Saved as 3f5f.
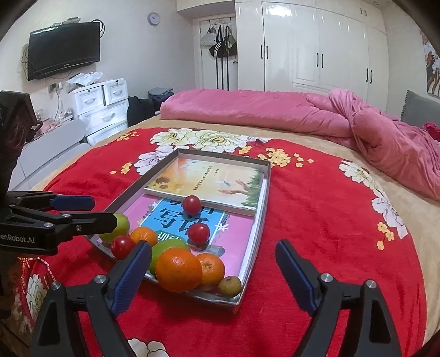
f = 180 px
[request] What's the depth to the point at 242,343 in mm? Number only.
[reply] 110
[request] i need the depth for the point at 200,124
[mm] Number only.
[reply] 736
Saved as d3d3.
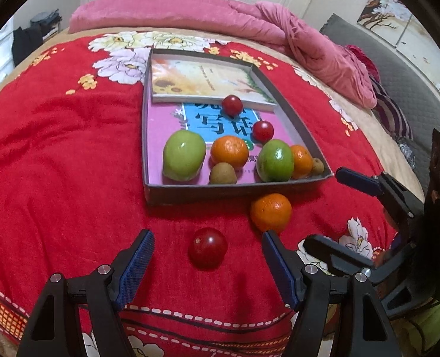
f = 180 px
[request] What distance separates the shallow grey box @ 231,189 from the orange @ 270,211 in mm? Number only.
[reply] 43
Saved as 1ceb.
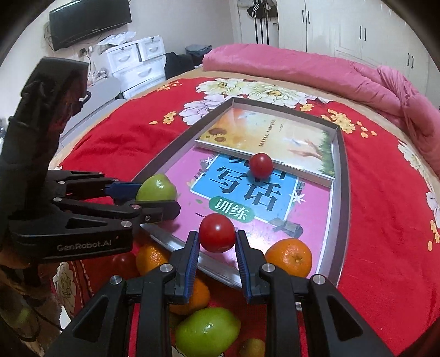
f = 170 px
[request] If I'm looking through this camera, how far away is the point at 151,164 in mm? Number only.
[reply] 195
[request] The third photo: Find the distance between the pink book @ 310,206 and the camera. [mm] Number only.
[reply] 171
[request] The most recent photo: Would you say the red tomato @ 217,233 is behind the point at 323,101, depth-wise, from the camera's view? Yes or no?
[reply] No.
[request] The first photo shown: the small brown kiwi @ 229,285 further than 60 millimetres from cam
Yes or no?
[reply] Yes.
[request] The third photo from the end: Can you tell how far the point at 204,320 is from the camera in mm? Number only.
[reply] 135
